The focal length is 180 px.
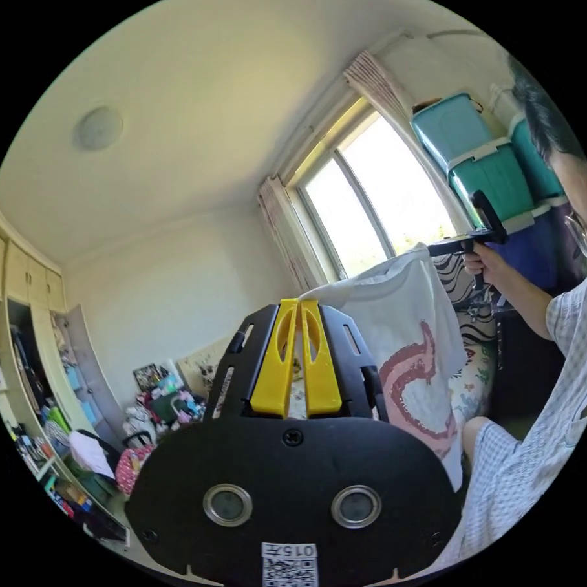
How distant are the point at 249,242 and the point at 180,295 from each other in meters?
1.436

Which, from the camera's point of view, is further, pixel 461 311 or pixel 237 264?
pixel 237 264

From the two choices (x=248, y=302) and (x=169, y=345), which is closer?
(x=169, y=345)

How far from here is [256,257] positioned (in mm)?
3019

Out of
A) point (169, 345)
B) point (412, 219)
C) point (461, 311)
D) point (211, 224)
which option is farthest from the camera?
point (211, 224)

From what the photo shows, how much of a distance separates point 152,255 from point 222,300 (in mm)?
1326

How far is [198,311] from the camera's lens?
8.034ft

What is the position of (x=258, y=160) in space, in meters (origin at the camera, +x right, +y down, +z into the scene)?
(-0.486, -1.834, 2.084)

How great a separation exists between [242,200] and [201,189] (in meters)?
0.899

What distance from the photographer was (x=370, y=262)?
2116mm

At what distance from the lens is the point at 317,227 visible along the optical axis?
2602mm

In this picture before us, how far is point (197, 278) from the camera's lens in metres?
2.529

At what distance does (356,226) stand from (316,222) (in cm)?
67.8

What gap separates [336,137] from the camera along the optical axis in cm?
170.4

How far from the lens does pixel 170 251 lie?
7.907 feet

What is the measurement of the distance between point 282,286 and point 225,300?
0.980 metres

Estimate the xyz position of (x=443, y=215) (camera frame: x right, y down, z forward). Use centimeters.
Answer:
(140.4, -74.1, 126.3)

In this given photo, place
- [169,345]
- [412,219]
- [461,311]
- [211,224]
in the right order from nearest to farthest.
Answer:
[461,311] → [412,219] → [169,345] → [211,224]

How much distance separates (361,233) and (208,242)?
2316 mm

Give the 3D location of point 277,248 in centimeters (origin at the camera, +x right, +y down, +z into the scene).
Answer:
(-29.7, -80.5, 319.4)

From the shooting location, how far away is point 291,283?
123.41 inches

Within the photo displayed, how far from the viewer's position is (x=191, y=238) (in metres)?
2.593

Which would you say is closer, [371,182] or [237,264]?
[371,182]
